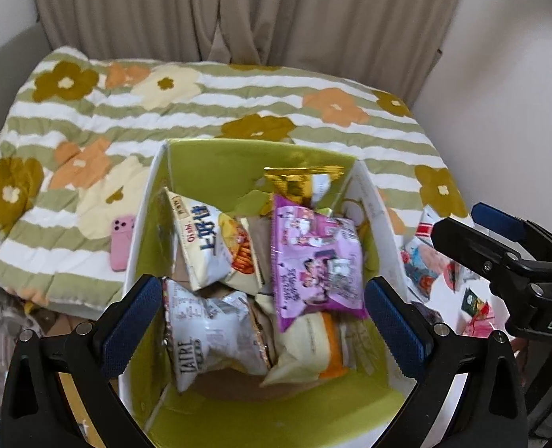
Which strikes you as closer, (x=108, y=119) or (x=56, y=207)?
(x=56, y=207)

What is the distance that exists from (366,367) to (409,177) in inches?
29.46

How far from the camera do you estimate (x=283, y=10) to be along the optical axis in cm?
83.4

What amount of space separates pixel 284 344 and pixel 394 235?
0.538ft

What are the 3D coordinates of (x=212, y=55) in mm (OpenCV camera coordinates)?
(-307, -828, 965)

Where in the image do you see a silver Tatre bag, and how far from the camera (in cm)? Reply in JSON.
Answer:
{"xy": [208, 331], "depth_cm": 19.7}

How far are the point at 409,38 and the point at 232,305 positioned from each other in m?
1.518

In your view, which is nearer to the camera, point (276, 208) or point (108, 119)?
point (276, 208)

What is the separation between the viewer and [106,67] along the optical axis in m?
0.728

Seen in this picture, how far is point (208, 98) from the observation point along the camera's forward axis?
815 millimetres

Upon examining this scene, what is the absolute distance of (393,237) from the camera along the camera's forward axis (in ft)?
0.804

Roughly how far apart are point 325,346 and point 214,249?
15.5 cm

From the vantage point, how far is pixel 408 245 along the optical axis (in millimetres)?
355

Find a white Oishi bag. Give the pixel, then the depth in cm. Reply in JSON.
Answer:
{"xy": [204, 240], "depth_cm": 23.8}

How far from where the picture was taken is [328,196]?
0.352 meters

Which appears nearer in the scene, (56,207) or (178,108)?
(56,207)

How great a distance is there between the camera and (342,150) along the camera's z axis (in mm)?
794

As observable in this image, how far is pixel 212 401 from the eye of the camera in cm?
22.4

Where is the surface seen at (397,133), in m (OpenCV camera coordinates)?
(0.540, -0.385, 0.927)
